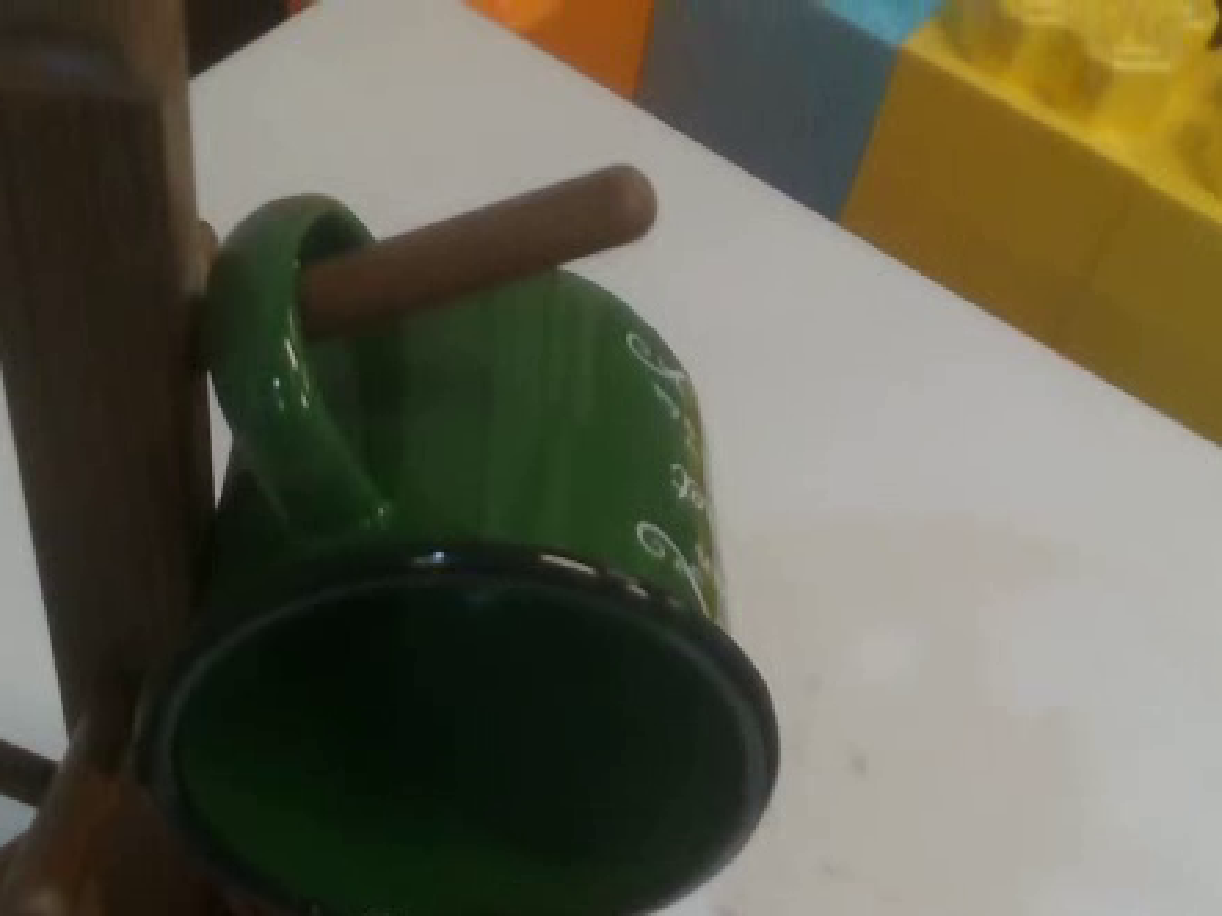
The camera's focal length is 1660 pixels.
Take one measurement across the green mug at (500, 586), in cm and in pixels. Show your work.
Real size ≈ 7.2 cm
Opposite edges: (213, 548), (718, 616)
Apparent size = √((718 - 213)² + (616 - 548)²) = 510 px
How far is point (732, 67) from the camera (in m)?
0.98
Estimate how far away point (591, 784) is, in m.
0.28
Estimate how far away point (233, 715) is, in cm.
25.6
